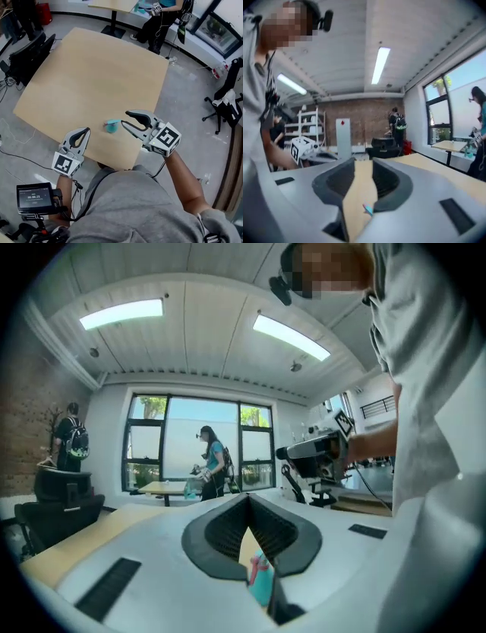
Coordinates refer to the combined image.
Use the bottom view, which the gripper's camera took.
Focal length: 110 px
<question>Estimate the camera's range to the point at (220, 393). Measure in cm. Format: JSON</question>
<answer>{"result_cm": 248.8}</answer>
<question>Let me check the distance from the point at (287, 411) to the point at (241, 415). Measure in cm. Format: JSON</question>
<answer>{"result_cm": 127.7}</answer>
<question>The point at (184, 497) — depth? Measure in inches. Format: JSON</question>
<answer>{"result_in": 76.0}</answer>
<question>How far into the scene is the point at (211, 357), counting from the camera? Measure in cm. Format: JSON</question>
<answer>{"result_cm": 176.6}</answer>
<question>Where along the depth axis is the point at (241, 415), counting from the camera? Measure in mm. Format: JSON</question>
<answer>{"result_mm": 2887}</answer>
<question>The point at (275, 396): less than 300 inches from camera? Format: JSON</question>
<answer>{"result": true}</answer>
